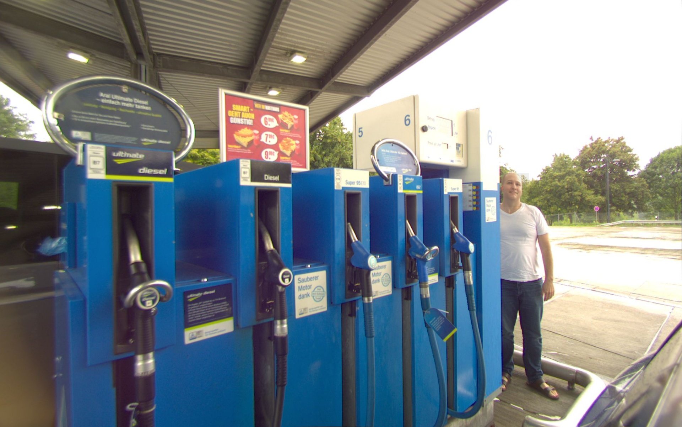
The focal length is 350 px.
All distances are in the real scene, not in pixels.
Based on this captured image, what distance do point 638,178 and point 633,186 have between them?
1583mm

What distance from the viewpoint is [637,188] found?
1865 inches

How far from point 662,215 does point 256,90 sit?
234 feet

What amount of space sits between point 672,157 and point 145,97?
66.8m

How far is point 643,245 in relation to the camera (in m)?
15.9

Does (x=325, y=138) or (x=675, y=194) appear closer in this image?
(x=325, y=138)

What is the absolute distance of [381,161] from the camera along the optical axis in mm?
1653

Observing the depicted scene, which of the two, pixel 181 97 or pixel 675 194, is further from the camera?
pixel 675 194

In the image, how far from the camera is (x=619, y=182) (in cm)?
4773

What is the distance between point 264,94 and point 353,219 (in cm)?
92

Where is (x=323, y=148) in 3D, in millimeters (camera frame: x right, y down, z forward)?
(-63, -279, 1678)

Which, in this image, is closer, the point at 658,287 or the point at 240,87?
the point at 240,87

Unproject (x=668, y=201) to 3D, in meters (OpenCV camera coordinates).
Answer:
(45.01, -0.97, 47.76)

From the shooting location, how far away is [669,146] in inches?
2008

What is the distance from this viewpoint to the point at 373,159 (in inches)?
69.1

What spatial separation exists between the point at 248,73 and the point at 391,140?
72cm

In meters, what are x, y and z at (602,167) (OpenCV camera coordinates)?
(36.64, -5.51, 48.51)

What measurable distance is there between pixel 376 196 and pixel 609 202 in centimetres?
6082

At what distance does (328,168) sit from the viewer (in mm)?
1568

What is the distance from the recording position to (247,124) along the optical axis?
133cm

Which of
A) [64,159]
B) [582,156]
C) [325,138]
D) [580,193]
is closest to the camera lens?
[325,138]

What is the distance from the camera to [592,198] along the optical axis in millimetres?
46470

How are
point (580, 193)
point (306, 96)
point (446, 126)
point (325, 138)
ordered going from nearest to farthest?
1. point (306, 96)
2. point (325, 138)
3. point (446, 126)
4. point (580, 193)
